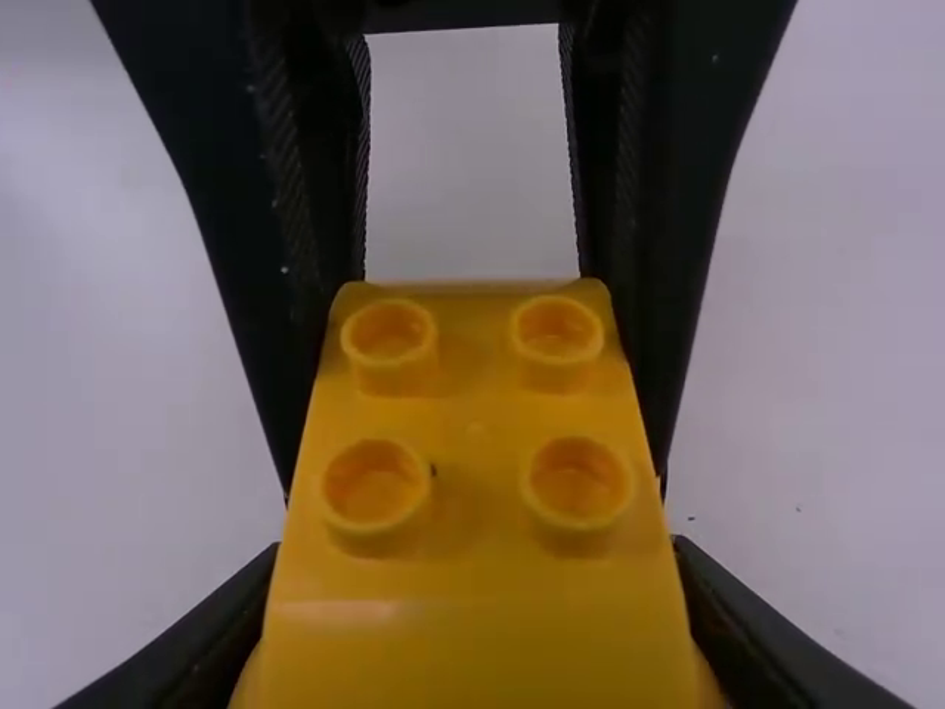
What horizontal-and-vertical displacement aligns the gripper with the orange-yellow plastic block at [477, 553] (centimeters)?
Answer:
0.0 to the left; 3.1 up
